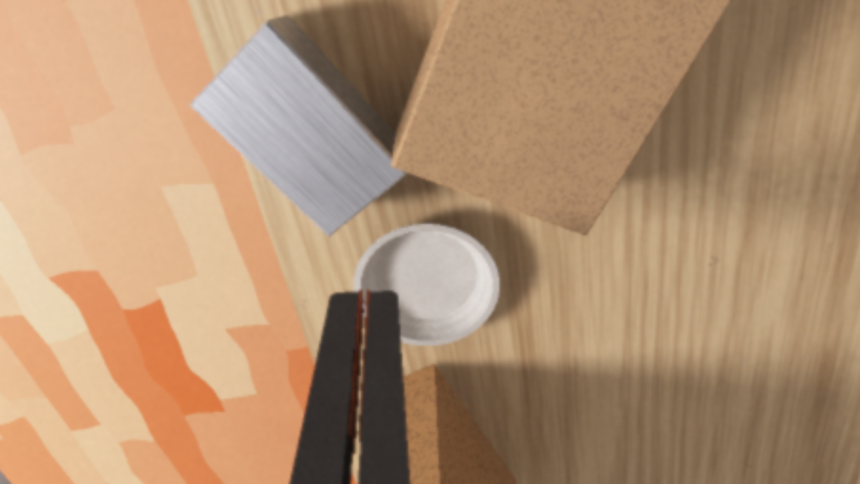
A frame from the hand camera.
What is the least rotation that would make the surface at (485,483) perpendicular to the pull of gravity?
90 deg
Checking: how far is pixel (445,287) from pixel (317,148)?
0.077m
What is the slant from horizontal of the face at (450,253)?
1 deg
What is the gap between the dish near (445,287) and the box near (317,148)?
0.016m
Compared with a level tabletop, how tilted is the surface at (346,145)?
0 deg
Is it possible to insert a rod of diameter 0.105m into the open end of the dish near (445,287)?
no
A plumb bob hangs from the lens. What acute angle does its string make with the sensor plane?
61 deg
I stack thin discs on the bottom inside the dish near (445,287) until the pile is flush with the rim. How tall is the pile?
0.008m
